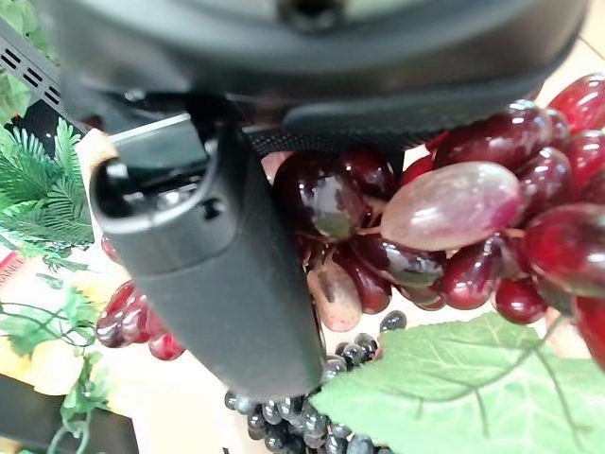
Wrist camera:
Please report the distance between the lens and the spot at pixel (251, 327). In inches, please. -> 2.6 inches.
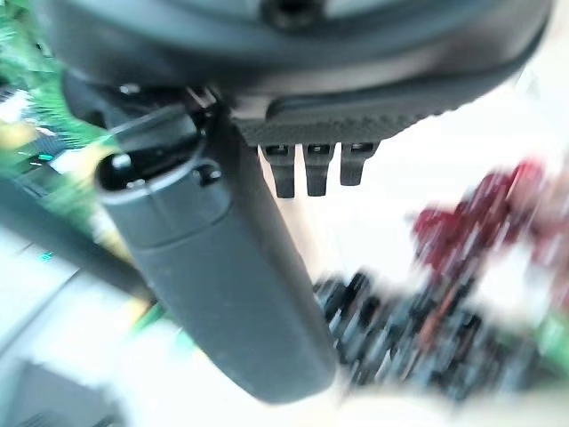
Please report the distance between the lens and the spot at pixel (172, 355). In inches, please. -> 7.5 inches.
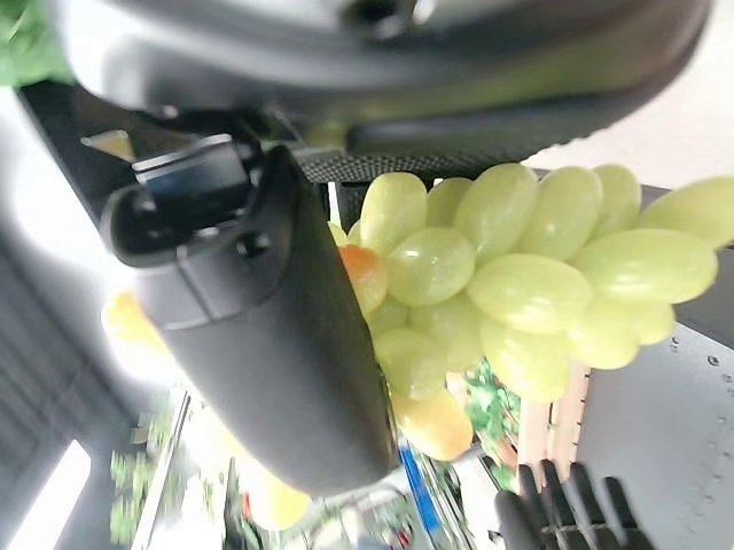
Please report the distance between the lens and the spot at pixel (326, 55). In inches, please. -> 1.7 inches.
